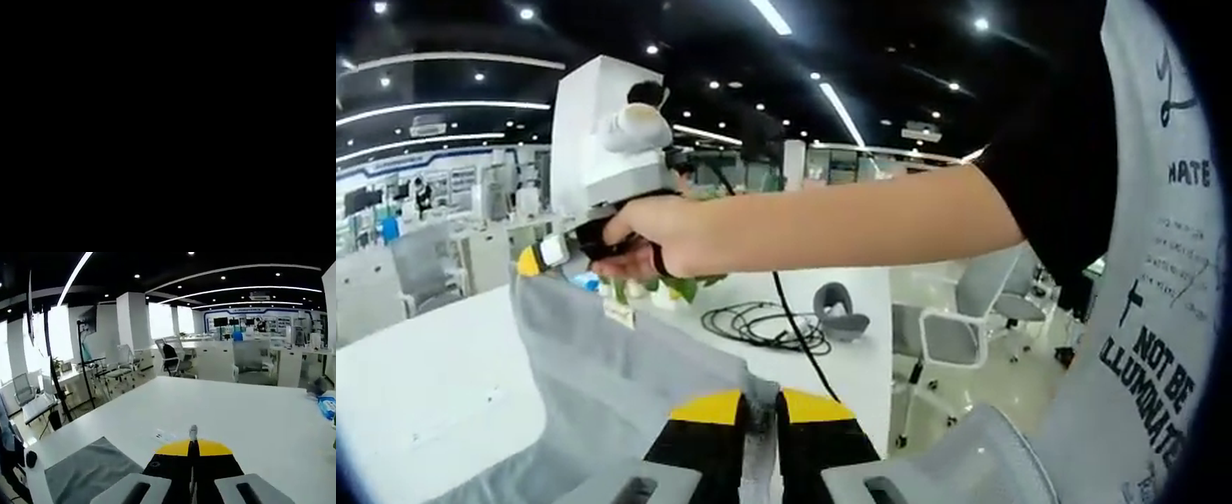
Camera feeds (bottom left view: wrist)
In this picture, how far from the camera is the point at 256,308?

That's 473 centimeters.

Please report the distance between the lens and the table @ 251,414.

Around 52 centimeters.

How much further from the camera does the point at 214,293 appear to be than the point at 152,433?

About 439 centimeters further away.

Work out how far the point at 127,446 is from the camera's viewpoint.

47 centimeters from the camera.

Estimate how far the point at 256,308 lies from the table @ 251,414 in the physical scene.

About 616 centimeters apart.

